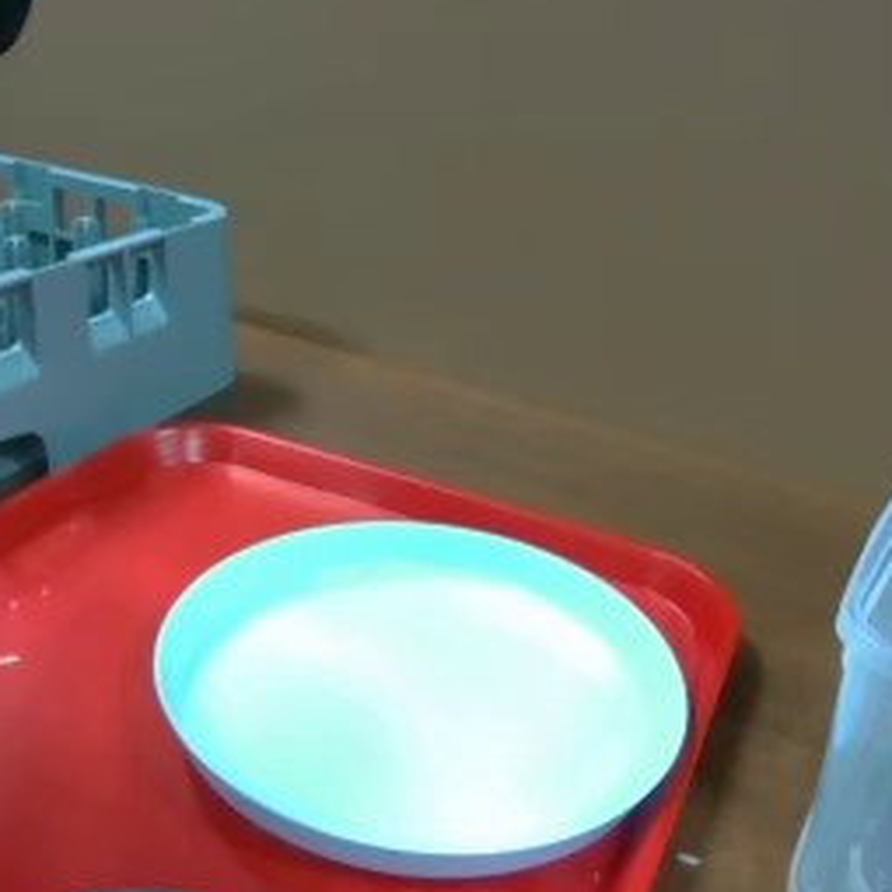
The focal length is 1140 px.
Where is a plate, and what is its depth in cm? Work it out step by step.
Pixel: (421, 687)
Edge pixels: (159, 656), (684, 744)
Apparent size = √((684 - 159)² + (744 - 656)²) = 532 px
True size ≈ 18.1 cm
Distance from the camera = focal length × true size / apparent size = 1140 × 18.1 / 532 = 38.8 cm
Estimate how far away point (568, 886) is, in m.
0.337
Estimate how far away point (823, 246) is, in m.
0.568
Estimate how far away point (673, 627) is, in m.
0.463
